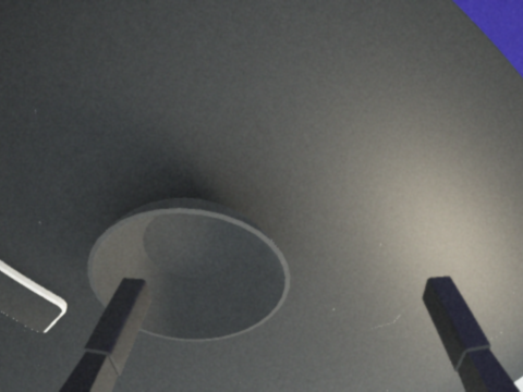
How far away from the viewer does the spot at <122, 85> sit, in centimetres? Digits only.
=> 17
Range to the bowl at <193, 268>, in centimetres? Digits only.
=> 24
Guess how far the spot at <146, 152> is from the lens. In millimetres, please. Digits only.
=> 192
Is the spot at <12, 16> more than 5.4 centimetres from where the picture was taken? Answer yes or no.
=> Yes.
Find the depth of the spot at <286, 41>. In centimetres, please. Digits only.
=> 16
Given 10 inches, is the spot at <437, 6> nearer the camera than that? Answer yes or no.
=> Yes.
